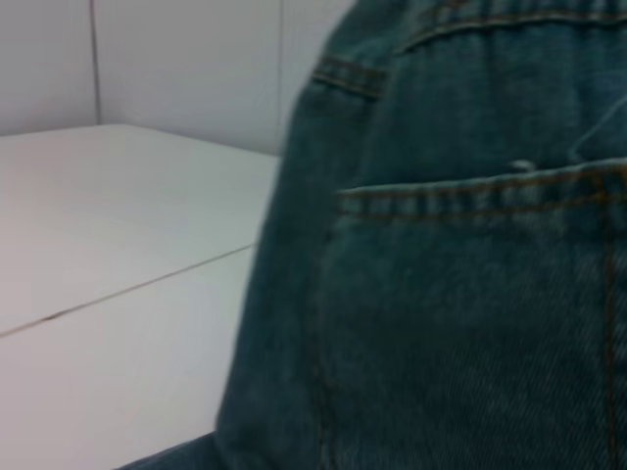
- Which is closer to where the photo was taken from, the surface at <82, 139> or the surface at <179, 227>?
- the surface at <179, 227>
- Distance from the surface at <179, 227> to the surface at <179, 308>?
- 0.172 meters
- What's the camera depth reading for the surface at <180, 85>?
- 0.979 meters
- Quick check: how far is the surface at <82, 139> from the surface at <47, 387>?
- 0.706 meters
- Who is nearer to the camera, the surface at <50, 292> or the surface at <31, 173>?
- the surface at <50, 292>
